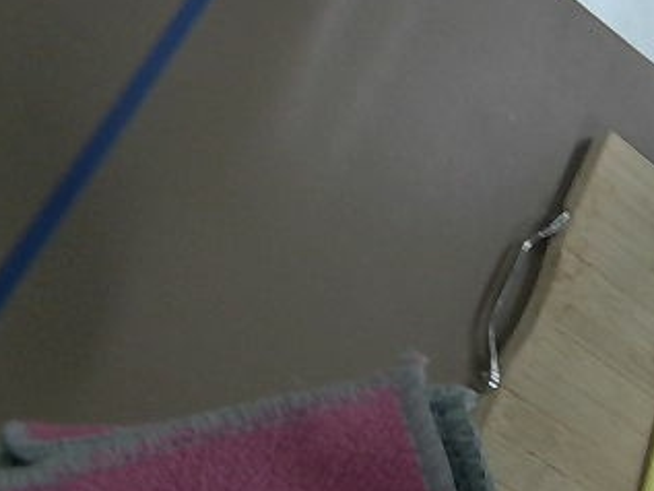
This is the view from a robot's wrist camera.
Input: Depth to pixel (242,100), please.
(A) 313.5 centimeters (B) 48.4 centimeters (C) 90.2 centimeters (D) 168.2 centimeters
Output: (B)
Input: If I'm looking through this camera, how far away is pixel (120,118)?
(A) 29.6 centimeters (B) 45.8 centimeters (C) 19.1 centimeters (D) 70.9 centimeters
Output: (B)
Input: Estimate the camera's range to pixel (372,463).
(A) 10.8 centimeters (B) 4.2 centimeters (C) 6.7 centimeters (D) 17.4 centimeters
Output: (D)
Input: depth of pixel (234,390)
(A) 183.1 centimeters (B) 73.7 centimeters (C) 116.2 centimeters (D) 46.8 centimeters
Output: (D)
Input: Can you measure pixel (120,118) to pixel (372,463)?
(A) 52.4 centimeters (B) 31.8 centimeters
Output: (B)
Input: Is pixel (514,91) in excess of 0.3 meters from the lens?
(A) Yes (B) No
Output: (A)
